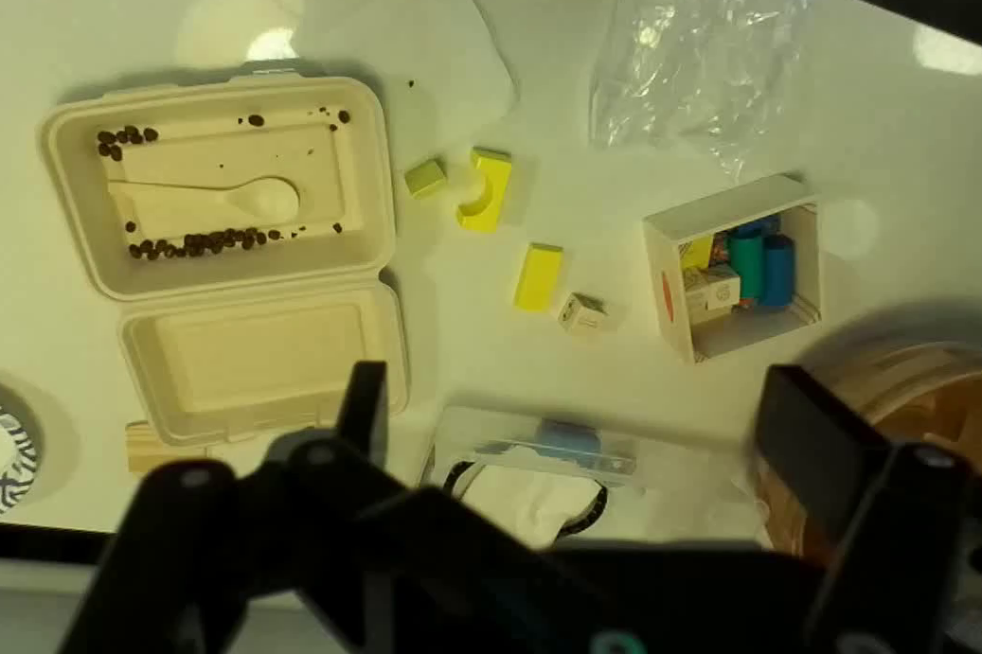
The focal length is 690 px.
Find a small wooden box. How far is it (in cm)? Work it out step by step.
Pixel: (774, 196)
Edge pixels: (654, 295), (817, 242)
Size in pixels = √((817 - 654)² + (295 - 242)²) = 171 px
True size ≈ 15.0 cm
Depth = focal length × true size / size in pixels = 690 × 15.0 / 171 = 60.5 cm
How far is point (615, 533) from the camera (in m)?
0.804
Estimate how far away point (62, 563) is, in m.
0.721
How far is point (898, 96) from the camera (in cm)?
60.8
